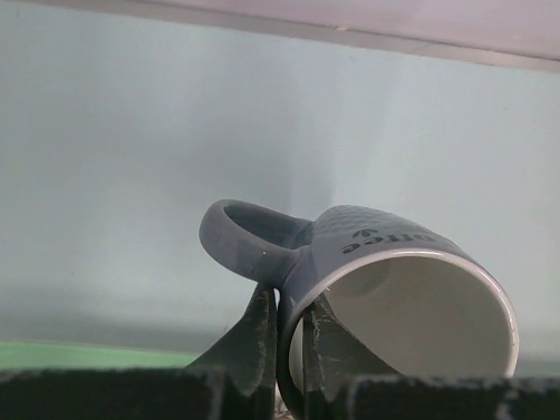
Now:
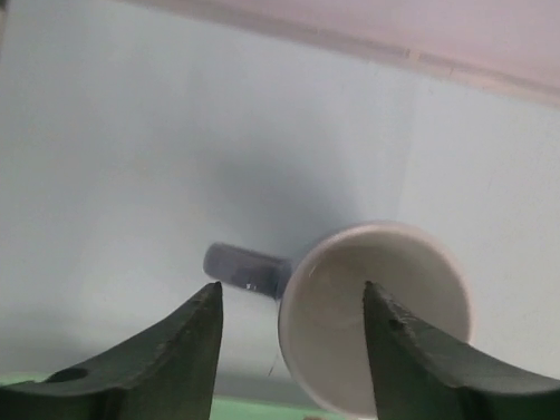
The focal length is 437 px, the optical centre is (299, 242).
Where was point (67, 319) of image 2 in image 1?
[43, 294]
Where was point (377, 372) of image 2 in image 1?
on the gripper
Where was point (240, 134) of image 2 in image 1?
[180, 115]
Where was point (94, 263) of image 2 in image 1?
[62, 243]
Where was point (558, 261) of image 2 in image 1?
[497, 208]
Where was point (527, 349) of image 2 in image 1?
hidden
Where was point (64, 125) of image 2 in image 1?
[25, 123]
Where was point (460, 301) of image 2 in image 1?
moved
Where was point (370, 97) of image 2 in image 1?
[298, 69]
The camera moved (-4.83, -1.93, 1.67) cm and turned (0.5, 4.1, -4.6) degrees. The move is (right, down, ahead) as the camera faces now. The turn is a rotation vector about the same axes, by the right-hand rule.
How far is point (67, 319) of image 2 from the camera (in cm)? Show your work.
Match in image 1: (43, 294)
Lens distortion: small
With the camera's turn undone = (43, 294) rotated by (-0.5, -4.1, 4.6) degrees = (-5, 277)
Parallax in x = -5 − 67 = -72 px
Pixels from centre = -5 − 299 = -304 px
Depth = (focal length × move right − pixels from centre × move ahead) / parallax = (437 × (-4.83) − (-304) × 1.67) / (-72) = (-2110.71 − (-507.68)) / (-72) = -1603.03 / (-72) = 22.3 cm
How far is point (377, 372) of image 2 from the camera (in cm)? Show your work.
Match in image 1: it moves with the camera, so can't triangulate
Estimated depth ≈ 12.6 cm
